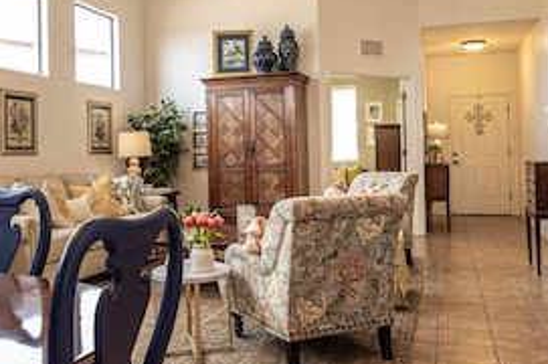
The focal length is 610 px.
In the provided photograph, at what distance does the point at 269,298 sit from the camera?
3075 millimetres

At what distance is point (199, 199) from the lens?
767cm

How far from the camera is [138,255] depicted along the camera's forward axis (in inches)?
39.7

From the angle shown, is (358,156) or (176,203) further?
(358,156)

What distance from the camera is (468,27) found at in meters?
8.13

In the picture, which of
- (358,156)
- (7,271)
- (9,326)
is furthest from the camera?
(358,156)

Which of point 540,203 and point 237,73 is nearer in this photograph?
point 540,203

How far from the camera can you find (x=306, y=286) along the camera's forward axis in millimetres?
2982

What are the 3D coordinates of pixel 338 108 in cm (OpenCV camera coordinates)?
(103, -123, 1026)

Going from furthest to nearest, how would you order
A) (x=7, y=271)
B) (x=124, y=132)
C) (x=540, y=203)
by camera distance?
(x=124, y=132) > (x=540, y=203) > (x=7, y=271)

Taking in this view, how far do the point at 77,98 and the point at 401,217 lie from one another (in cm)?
433

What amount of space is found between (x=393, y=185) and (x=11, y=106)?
3460 millimetres

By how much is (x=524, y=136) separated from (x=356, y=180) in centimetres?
468

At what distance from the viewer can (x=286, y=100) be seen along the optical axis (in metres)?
7.00

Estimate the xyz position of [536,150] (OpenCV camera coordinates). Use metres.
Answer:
(3.42, -0.42, 8.34)

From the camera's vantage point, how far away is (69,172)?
6.20m

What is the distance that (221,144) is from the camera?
717 cm

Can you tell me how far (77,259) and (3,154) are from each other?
16.0 ft

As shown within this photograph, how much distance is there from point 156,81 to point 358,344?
205 inches

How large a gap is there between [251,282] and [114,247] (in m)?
2.34

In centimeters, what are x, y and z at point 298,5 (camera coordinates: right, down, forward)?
(27, -215, 743)

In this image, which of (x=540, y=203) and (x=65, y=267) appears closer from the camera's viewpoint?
(x=65, y=267)

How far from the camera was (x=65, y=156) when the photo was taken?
20.1 ft
